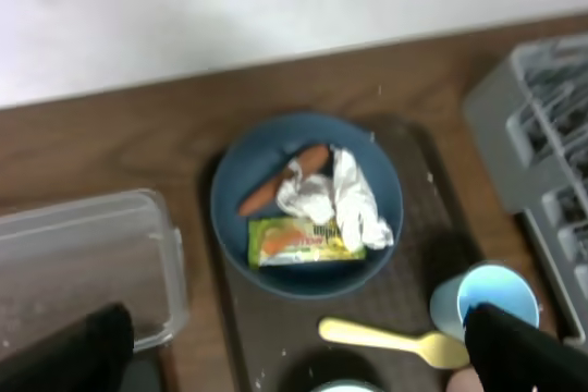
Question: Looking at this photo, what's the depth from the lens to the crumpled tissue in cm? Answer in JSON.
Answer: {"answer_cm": 36.6}

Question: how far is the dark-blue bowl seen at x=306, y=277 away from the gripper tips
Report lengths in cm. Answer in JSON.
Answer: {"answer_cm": 29.8}

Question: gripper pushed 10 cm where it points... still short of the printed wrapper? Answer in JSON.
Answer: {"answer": true}

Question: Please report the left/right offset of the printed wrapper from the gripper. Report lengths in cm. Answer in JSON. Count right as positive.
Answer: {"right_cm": 0.7}

